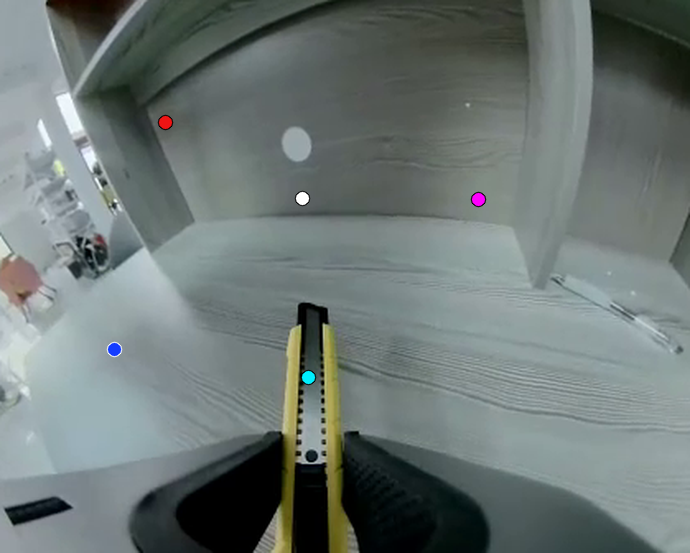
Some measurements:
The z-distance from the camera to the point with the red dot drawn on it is 0.373 m.
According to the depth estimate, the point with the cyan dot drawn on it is 0.113 m from the camera.
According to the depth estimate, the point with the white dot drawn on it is 0.396 m from the camera.
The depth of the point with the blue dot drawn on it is 0.211 m.
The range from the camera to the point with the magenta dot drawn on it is 0.302 m.
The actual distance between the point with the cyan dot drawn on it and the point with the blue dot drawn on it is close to 0.273 m.
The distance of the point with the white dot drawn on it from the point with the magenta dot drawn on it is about 0.258 m.
